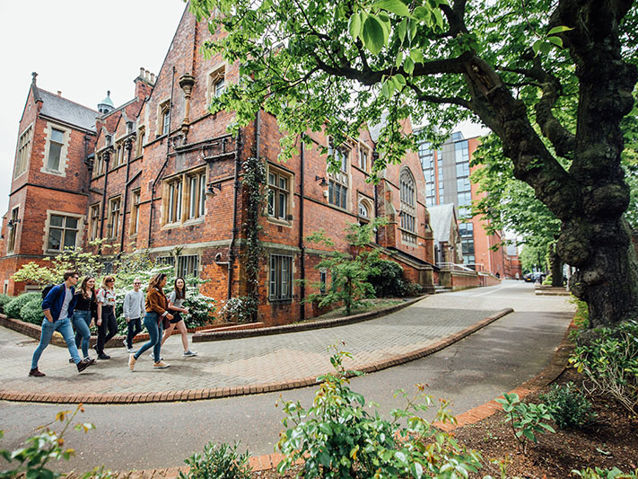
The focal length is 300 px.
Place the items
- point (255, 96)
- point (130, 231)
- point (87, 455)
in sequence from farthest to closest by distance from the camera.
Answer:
point (130, 231) → point (255, 96) → point (87, 455)

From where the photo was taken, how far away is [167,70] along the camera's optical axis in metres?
14.1

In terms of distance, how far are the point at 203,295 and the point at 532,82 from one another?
33.6ft

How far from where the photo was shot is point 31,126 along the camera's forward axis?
1809 centimetres

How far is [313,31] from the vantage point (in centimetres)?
561

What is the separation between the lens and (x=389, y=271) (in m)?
16.5

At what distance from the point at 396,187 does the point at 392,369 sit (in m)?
18.4

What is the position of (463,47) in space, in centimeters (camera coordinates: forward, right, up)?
(507, 236, 316)

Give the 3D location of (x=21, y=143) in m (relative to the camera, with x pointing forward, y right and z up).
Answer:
(19.33, -19.72, 6.34)

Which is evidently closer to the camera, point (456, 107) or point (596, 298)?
point (596, 298)

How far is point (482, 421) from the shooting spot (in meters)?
3.21

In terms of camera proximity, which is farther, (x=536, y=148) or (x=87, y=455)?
(x=536, y=148)

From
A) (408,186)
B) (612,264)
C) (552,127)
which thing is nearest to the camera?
(612,264)

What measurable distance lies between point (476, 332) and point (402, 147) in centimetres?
533

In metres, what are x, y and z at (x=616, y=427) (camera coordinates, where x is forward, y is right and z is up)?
(3.04, 2.88, -1.82)

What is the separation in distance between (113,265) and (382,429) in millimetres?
18229

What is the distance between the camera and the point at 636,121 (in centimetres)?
713

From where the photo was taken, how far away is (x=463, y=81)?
7408 mm

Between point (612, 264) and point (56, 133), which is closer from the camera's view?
point (612, 264)

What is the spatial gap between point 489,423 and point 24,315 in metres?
12.8

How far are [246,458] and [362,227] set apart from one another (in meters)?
9.89

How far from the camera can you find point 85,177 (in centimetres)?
1974

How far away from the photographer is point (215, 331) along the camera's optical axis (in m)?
8.05
